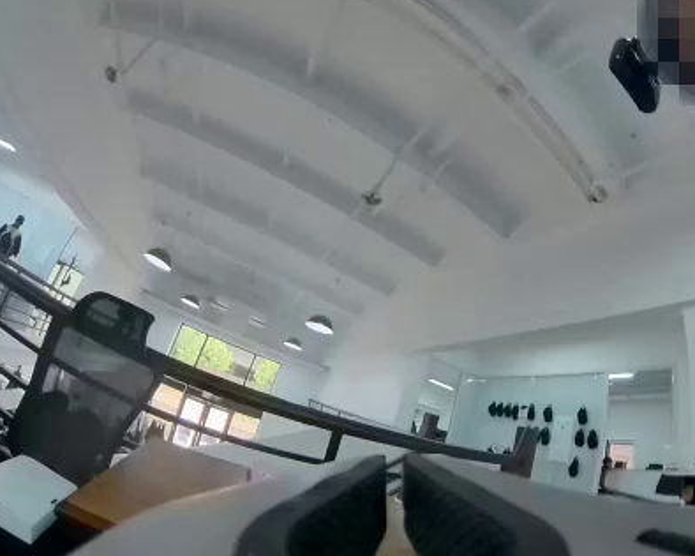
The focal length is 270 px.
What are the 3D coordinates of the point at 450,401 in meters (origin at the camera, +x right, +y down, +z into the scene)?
(1.918, 2.308, 4.382)

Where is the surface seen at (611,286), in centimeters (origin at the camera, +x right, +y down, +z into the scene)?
(209.3, -2.2, 153.6)

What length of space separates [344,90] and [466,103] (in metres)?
1.181

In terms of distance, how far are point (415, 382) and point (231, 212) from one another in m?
4.326

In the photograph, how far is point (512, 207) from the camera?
9.353ft

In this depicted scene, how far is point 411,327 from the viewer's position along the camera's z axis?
409.0 centimetres

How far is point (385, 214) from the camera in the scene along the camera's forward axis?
3948mm

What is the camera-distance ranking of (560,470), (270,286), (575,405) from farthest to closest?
(270,286), (575,405), (560,470)

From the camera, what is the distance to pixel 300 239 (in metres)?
4.990

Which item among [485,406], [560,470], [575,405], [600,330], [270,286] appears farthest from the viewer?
[270,286]

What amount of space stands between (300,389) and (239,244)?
3568 mm

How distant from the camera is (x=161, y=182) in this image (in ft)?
14.364

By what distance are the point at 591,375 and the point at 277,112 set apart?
5418 mm

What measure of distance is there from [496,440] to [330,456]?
3.945m

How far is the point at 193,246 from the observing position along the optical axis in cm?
568.6

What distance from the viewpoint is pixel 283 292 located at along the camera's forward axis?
21.293ft

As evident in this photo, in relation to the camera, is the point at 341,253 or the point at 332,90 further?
the point at 341,253

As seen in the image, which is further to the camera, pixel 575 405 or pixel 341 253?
pixel 341 253

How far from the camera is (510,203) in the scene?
2.820 metres

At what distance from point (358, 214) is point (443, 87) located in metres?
2.134

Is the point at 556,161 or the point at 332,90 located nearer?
the point at 556,161

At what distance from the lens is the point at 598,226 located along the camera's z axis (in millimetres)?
1873

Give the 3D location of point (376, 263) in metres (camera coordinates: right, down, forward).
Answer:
(0.532, -0.268, 4.941)
